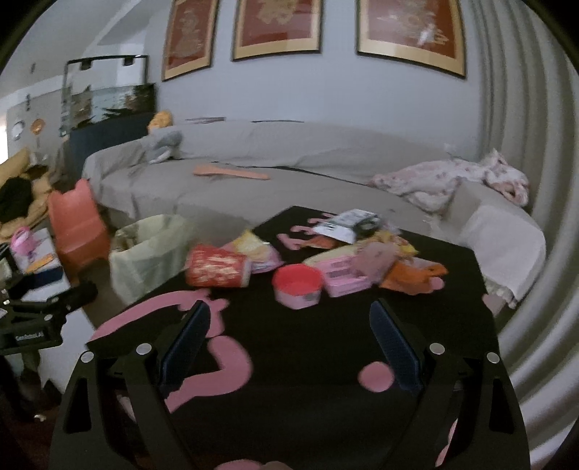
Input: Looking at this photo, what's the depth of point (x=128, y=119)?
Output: Looks like 146.7 cm.
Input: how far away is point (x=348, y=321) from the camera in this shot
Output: That's 28.1 cm.
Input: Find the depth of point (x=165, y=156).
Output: Depth: 134.6 cm.
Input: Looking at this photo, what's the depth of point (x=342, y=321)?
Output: 28.0 cm.
